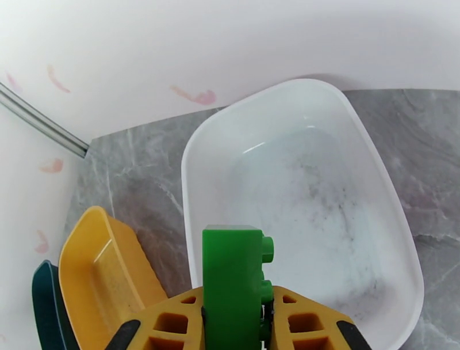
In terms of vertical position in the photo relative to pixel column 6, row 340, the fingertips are further up.
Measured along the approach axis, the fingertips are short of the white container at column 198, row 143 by 17.1cm.
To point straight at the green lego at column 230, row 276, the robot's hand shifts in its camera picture up.
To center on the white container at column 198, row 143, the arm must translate left.
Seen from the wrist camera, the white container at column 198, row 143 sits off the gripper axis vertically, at 0.4cm up.
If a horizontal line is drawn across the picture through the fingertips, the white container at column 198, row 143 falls above it.
